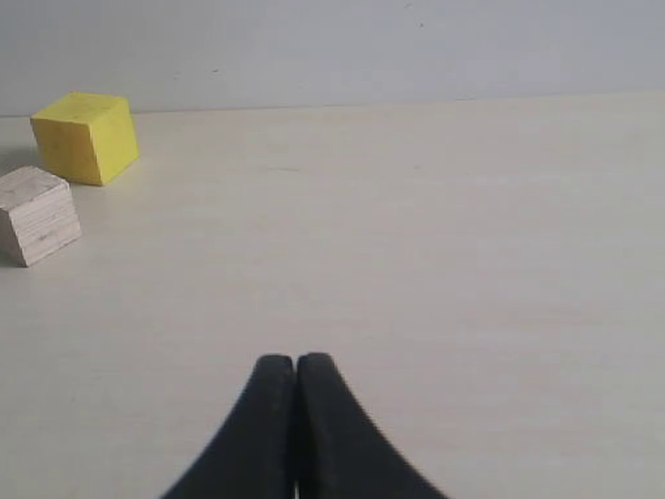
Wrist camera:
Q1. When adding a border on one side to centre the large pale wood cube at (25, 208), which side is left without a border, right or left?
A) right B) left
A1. A

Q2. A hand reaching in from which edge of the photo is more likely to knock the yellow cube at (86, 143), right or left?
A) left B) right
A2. A

